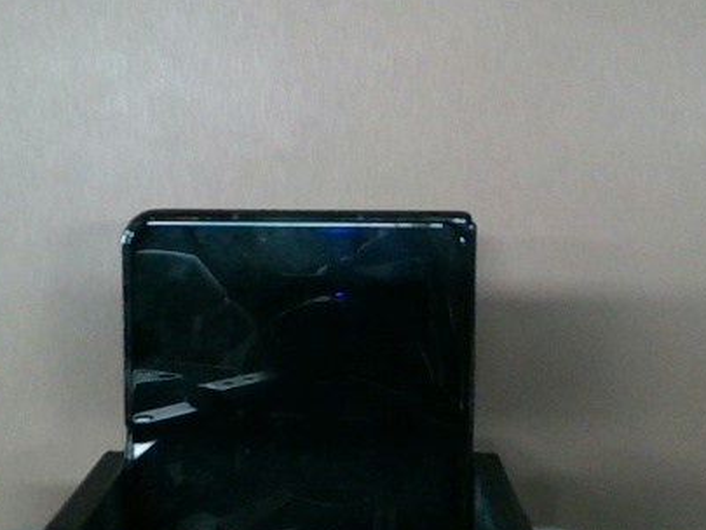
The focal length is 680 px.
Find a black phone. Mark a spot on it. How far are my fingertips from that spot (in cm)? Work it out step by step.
Where the fingertips would meet: at (301, 479), depth: about 16.4 cm
Black phone: at (300, 342), depth: about 13.4 cm
Forward = object depth - fingertip depth = 13.4 - 16.4 = -3.0 cm
Right of the fingertips: about 0.2 cm
Down from the fingertips: about -3.9 cm
Total distance = sqrt(forward^2 + right^2 + down^2) = sqrt((-3.0)^2 + 0.2^2 + (-3.9)^2) = 4.9 cm
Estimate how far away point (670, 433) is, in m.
0.168
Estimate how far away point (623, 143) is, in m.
0.166
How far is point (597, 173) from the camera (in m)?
0.166
